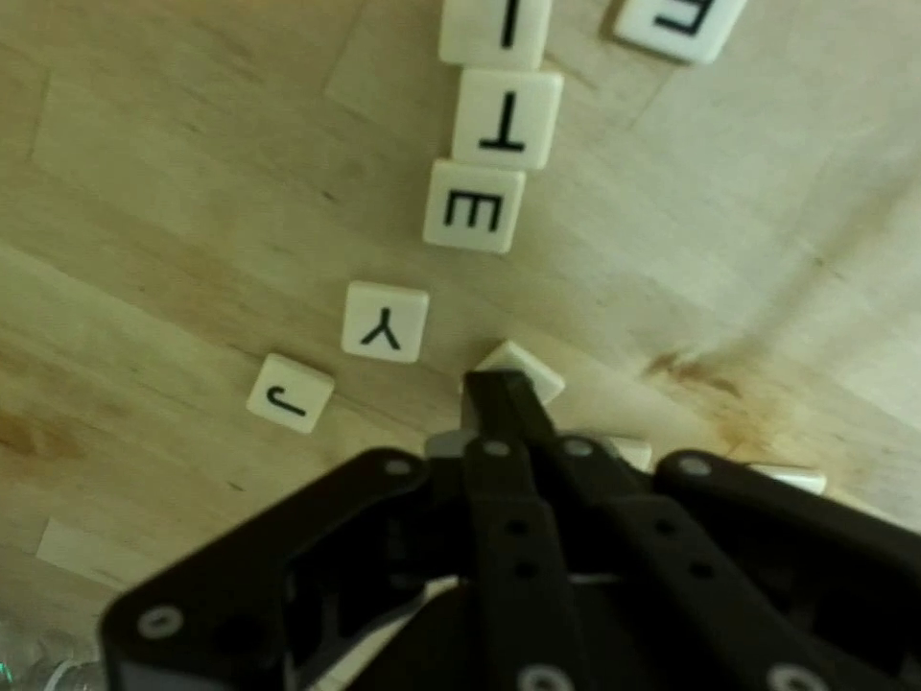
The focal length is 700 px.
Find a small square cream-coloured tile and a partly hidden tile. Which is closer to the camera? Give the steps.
Small square cream-coloured tile: at (294, 390), depth ≈ 17.9 cm
Partly hidden tile: at (494, 30), depth ≈ 12.7 cm
Depths: 12.7 < 17.9
Closer to the camera: partly hidden tile
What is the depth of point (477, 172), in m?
0.142
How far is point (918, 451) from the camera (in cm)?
17.2
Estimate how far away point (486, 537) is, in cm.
9.4
